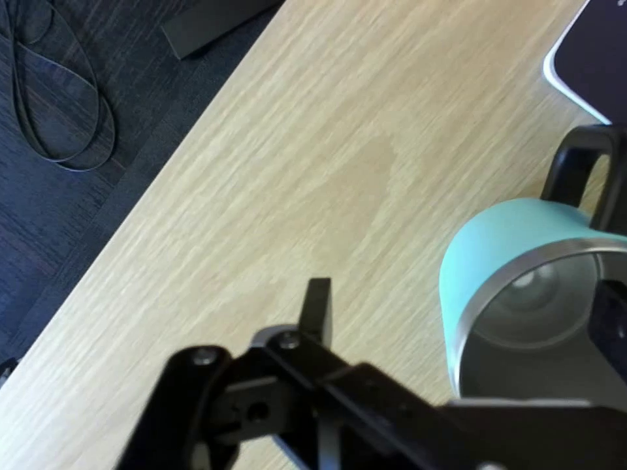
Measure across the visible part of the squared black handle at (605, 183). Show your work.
Actual size ≈ 3.8 cm
Opposite edges: (591, 228), (625, 125)
Apparent size = √((625 − 591)² + (228 − 125)²) = 108 px
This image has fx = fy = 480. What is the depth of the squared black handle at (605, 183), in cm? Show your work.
Distance from the camera = focal length × actual size / apparent size = 480 × 3.8 / 108 = 16.9 cm
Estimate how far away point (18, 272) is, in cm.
114.2
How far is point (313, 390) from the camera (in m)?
0.10
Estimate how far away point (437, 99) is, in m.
0.25
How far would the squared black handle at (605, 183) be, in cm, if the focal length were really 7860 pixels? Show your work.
Distance from the camera = focal length × actual size / apparent size = 7860 × 3.8 / 108 = 276.6 cm
